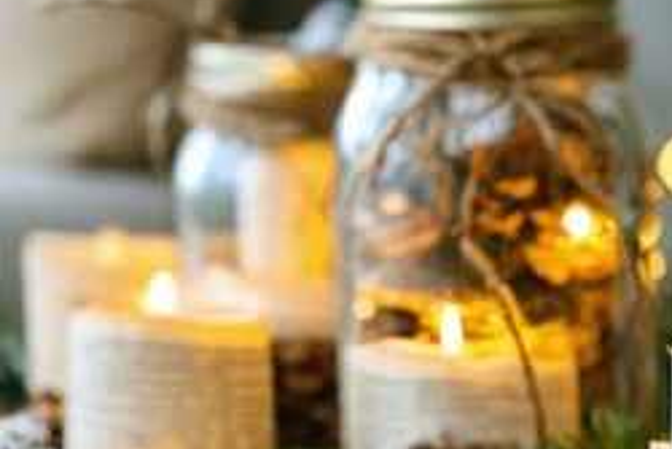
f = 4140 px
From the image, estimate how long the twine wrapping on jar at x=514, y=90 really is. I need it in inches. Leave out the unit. 5.3
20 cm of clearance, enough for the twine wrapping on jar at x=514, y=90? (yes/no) Yes
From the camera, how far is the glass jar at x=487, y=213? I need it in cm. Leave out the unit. 135.3
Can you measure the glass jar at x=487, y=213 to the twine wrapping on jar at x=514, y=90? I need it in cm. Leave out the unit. 4.1
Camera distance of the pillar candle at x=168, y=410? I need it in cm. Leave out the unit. 133.1
